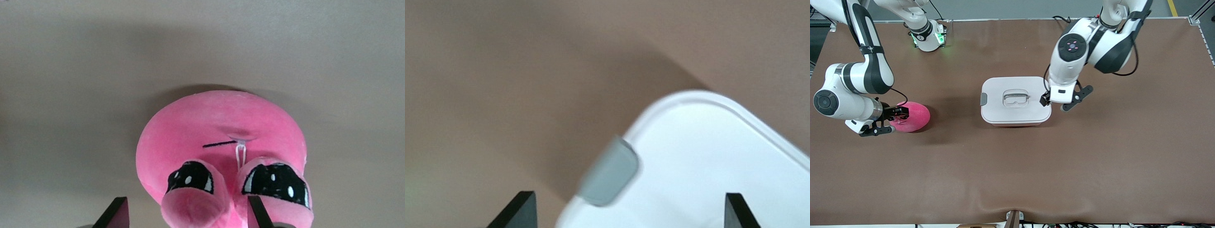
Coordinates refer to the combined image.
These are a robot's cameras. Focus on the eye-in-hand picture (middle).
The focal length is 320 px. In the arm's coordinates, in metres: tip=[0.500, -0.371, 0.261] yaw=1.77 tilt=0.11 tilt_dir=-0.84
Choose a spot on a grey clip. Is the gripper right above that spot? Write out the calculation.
Grey clip: at (608, 171)
Spot straight below the gripper: (650, 143)
Gap right in the image: about -0.036 m
Gap up in the image: about -0.023 m
Image right, in the arm's axes = (cos(yaw), sin(yaw)) = (cos(1.77), sin(1.77)) = (-0.198, 0.980)
Image up, in the arm's axes = (-sin(yaw), cos(yaw)) = (-0.980, -0.198)
Move = gap right * image right + gap up * image up = -0.036 * (-0.198, 0.980) + (-0.023) * (-0.980, -0.198) = (0.030, -0.031) m
New position = tip + move = (0.500, -0.371) + (0.030, -0.031) = (0.530, -0.402) m
Distance to move = sqrt(0.030^2 + (-0.031)^2) = 0.043 m
Lined up (within 0.02 m)? 0.043 >= 0.02, so no
